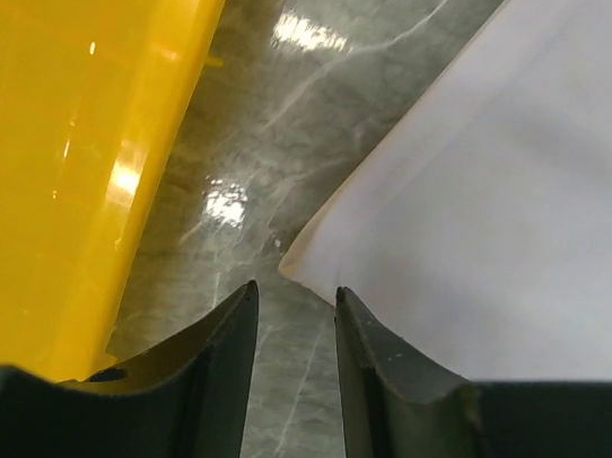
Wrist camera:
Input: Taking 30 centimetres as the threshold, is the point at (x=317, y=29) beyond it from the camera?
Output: no
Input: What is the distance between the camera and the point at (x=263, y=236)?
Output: approximately 17.6 centimetres
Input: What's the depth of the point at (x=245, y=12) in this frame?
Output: approximately 15.2 centimetres
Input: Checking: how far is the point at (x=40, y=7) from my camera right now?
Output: approximately 14.9 centimetres
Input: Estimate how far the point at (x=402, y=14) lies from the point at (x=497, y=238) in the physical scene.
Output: approximately 9.2 centimetres
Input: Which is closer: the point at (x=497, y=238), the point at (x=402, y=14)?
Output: the point at (x=402, y=14)
